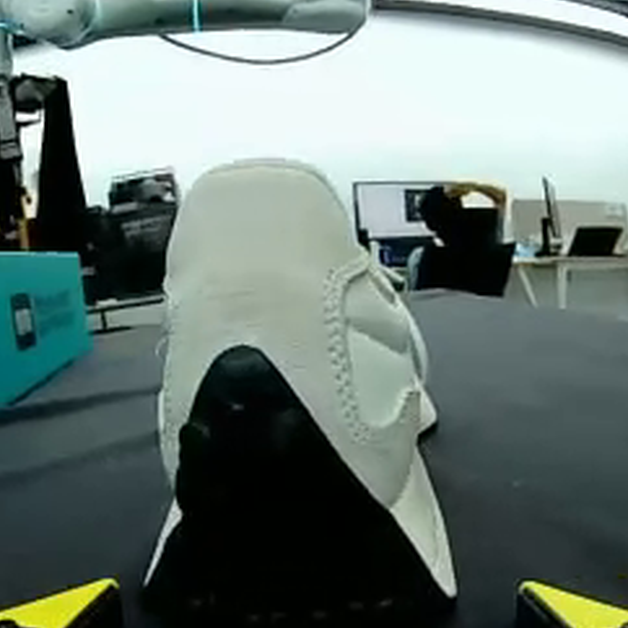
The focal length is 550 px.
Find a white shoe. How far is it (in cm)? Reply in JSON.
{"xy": [294, 408], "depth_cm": 11.4}
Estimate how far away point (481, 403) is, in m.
0.322
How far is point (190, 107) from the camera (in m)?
2.928
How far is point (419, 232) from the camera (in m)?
3.217
